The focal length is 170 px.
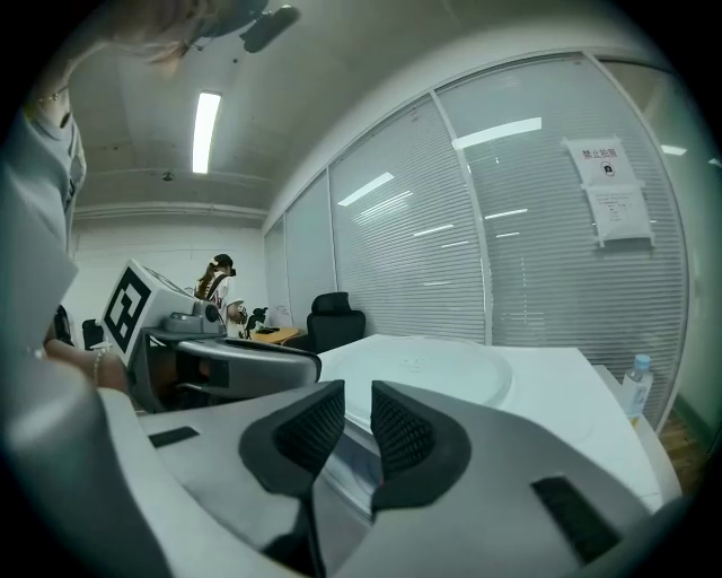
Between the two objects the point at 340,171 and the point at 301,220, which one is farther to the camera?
the point at 301,220

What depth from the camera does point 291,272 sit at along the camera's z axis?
2.032 meters

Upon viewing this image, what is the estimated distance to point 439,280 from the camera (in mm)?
817

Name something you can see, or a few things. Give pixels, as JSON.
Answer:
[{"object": "small bottle", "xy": [639, 384]}]

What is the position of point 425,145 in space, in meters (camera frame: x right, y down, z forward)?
(0.366, -0.863, 0.751)

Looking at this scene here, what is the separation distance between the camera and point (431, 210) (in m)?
0.800

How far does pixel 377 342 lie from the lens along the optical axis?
0.396 meters

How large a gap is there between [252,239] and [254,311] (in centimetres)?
132.8

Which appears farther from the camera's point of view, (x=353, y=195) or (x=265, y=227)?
(x=265, y=227)

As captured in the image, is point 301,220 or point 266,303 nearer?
point 301,220

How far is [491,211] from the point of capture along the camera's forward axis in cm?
60.3

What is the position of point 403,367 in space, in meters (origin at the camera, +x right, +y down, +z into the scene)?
(0.064, 0.111, 0.250)

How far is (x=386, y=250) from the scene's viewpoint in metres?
1.030

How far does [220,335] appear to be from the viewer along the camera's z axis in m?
0.150

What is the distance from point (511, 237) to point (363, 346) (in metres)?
0.746

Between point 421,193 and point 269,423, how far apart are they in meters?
1.049

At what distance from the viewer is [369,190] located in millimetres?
1073

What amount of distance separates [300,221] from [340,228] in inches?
29.65
